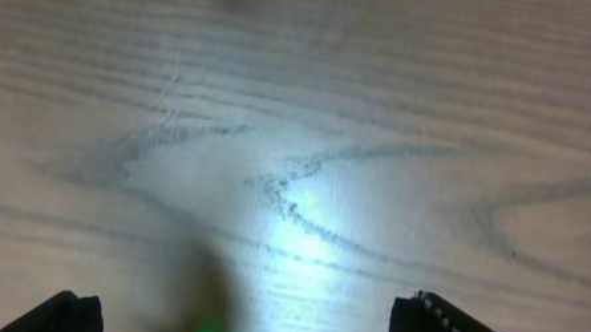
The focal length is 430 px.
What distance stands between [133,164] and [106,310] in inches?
4.30

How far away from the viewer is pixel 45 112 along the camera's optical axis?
20.6 centimetres

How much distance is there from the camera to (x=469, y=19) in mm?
198

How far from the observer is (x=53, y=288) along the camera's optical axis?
25.6 centimetres

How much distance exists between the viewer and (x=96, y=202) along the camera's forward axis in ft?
0.756

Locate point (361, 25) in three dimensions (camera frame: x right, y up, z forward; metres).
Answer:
(0.029, 0.063, 0.197)

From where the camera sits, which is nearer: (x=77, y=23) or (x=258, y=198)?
(x=77, y=23)

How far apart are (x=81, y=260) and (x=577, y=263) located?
0.286 meters

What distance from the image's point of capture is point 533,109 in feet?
0.713

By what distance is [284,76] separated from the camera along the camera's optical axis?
0.205m

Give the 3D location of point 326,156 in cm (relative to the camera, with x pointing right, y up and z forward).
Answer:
(1.5, 0.5, 22.3)

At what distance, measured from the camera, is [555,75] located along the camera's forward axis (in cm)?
21.0

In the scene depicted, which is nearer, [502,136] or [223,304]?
[502,136]

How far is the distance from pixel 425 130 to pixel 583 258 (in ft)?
0.405

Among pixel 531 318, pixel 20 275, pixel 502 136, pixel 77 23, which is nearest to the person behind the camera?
pixel 77 23

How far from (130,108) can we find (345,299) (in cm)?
16.7

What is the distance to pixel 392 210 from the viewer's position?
0.785ft

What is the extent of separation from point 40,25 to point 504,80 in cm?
21.7

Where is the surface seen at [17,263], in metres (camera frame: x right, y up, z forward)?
(-0.170, -0.060, 0.247)

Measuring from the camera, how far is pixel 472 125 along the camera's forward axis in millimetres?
219

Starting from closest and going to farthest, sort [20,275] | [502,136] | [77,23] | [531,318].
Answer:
[77,23], [502,136], [20,275], [531,318]

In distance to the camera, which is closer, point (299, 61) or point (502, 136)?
point (299, 61)

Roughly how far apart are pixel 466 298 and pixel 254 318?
0.420ft
